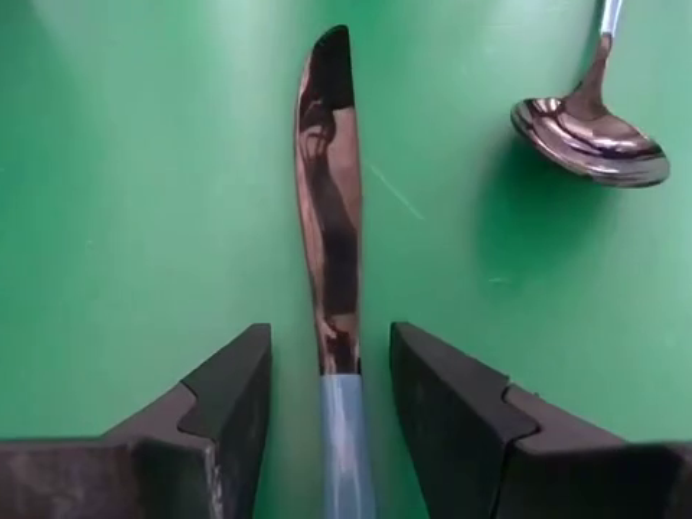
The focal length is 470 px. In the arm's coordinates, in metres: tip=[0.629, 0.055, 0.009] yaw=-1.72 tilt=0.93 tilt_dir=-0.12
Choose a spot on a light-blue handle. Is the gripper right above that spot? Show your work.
Light-blue handle: at (348, 495)
Spot straight below the gripper: (339, 345)
Gap right in the image: about 0.001 m
Gap up in the image: about -0.032 m
Image right, in the arm's axes = (cos(yaw), sin(yaw)) = (cos(-1.72), sin(-1.72)) = (-0.149, -0.989)
Image up, in the arm's axes = (-sin(yaw), cos(yaw)) = (0.989, -0.149)
Move = gap right * image right + gap up * image up = 0.001 * (-0.149, -0.989) + (-0.032) * (0.989, -0.149) = (-0.032, 0.004) m
Goal = tip + move = (0.629, 0.055) + (-0.032, 0.004) = (0.597, 0.059) m
Length of the move = sqrt((-0.032)^2 + 0.004^2) = 0.032 m
Lined up (within 0.02 m)? 0.032 >= 0.02, so no
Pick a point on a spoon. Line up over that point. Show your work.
Spoon: at (599, 146)
Spot straight below the gripper: (339, 345)
Gap right in the image: about 0.065 m
Gap up in the image: about 0.042 m
Image right, in the arm's axes = (cos(yaw), sin(yaw)) = (cos(-1.72), sin(-1.72)) = (-0.149, -0.989)
Image up, in the arm's axes = (-sin(yaw), cos(yaw)) = (0.989, -0.149)
Move = gap right * image right + gap up * image up = 0.065 * (-0.149, -0.989) + 0.042 * (0.989, -0.149) = (0.032, -0.071) m
Goal = tip + move = (0.629, 0.055) + (0.032, -0.071) = (0.661, -0.016) m
Length of the move = sqrt(0.032^2 + (-0.071)^2) = 0.078 m
Already lined up (within 0.02 m)? 0.078 >= 0.02, so no
